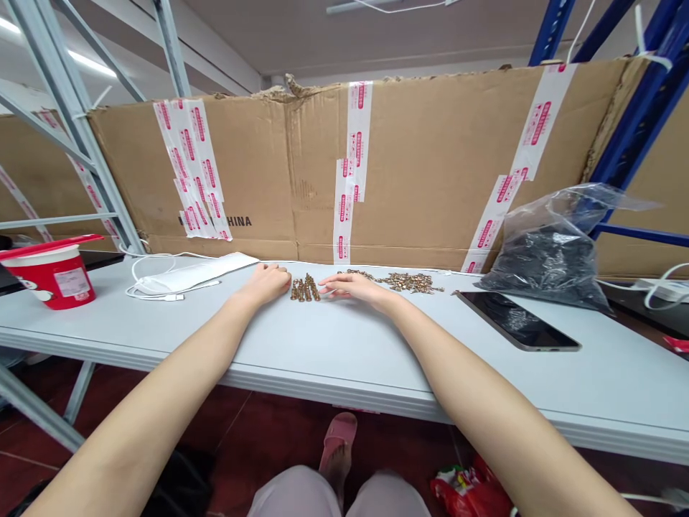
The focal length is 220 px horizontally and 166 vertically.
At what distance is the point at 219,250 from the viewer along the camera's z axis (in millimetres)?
643

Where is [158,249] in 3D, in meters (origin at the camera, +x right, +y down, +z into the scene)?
(-0.591, -0.039, 0.671)

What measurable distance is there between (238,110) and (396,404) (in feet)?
2.329

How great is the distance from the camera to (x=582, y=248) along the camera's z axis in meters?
0.404

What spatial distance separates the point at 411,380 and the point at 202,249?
675mm

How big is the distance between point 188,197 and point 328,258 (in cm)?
43.1

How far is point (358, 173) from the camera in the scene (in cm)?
49.3

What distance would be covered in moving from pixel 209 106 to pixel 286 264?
489 millimetres

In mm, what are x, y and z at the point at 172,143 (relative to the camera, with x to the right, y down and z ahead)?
(-404, -358, 498)

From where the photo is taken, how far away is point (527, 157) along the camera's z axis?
451mm

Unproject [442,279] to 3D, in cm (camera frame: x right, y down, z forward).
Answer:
(21.9, 6.1, 52.2)

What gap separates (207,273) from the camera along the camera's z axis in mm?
498

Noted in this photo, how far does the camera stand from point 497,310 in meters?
0.504

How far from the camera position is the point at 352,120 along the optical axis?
1.458ft

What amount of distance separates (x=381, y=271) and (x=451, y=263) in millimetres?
179

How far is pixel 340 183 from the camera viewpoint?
508mm

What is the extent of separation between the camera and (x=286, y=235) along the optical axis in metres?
0.593

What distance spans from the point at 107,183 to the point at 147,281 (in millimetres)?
403
